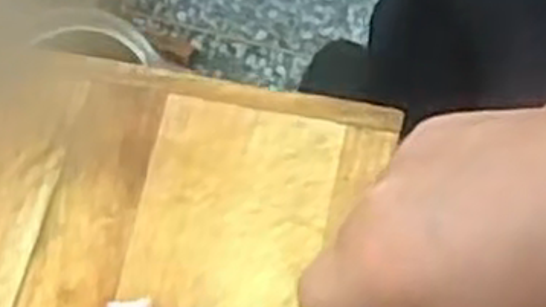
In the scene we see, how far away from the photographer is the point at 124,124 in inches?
20.93

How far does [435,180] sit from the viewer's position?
36.9cm

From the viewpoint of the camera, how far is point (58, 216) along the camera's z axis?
0.512 meters

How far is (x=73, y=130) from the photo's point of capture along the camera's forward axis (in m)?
0.530

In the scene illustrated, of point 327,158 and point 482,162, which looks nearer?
point 482,162

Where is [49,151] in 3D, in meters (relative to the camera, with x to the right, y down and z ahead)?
(-0.108, -0.001, 0.527)

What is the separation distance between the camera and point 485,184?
0.358 meters

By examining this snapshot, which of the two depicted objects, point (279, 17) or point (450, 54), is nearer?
point (450, 54)

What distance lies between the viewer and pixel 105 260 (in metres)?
0.510

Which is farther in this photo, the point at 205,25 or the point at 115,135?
the point at 205,25

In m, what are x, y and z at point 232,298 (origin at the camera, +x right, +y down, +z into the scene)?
(-0.019, 0.066, 0.500)

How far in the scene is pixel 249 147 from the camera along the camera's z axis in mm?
530

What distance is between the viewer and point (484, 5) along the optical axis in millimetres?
658

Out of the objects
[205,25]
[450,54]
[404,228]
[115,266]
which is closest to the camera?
[404,228]

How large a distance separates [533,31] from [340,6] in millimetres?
476

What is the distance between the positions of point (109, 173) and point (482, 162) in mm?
215

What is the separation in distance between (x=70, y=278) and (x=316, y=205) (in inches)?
4.75

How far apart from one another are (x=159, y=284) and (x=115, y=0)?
65.5 cm

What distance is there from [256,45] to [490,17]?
0.458 meters

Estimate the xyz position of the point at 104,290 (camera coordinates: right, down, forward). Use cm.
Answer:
(-7.8, 6.4, 50.5)

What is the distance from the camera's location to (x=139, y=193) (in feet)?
1.703

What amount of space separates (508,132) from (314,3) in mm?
757

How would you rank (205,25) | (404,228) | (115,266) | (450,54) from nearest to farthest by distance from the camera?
(404,228) < (115,266) < (450,54) < (205,25)
